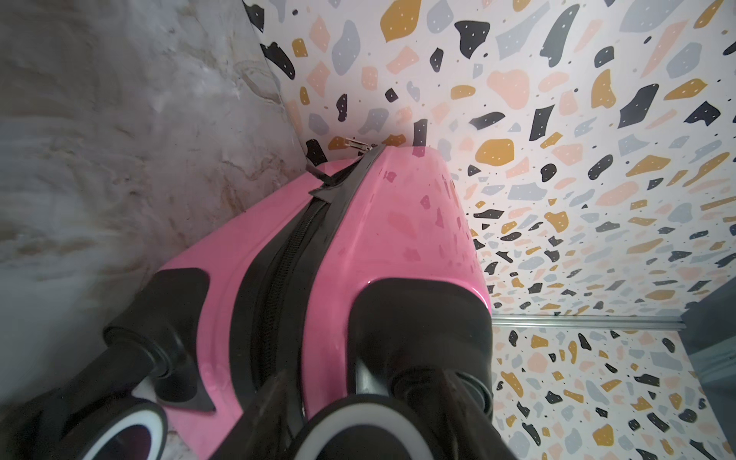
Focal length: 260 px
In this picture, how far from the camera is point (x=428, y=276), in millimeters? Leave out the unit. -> 141
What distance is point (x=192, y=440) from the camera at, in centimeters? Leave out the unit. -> 16.9
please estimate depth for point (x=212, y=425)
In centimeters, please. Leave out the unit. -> 15.8
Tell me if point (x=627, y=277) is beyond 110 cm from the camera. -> no
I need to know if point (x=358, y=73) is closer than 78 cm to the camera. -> yes
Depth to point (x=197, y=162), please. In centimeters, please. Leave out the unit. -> 23.1
